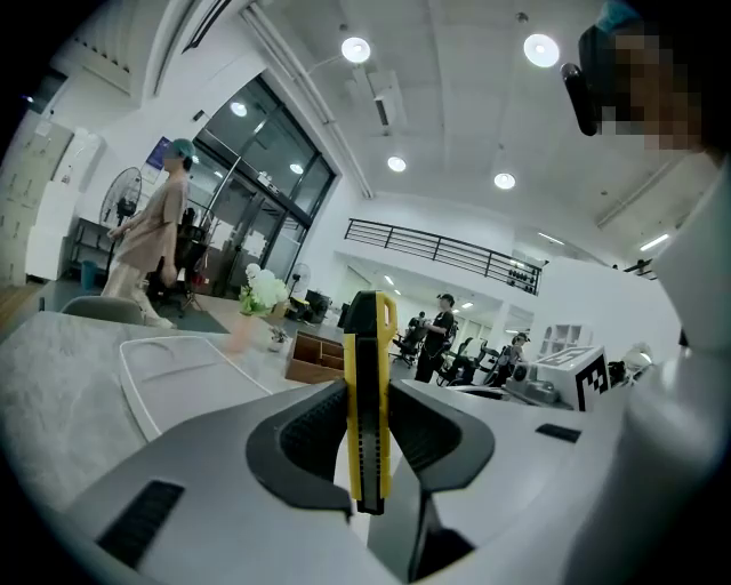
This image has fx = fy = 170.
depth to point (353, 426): 0.3 feet
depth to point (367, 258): 16.9 feet
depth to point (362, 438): 0.3 feet
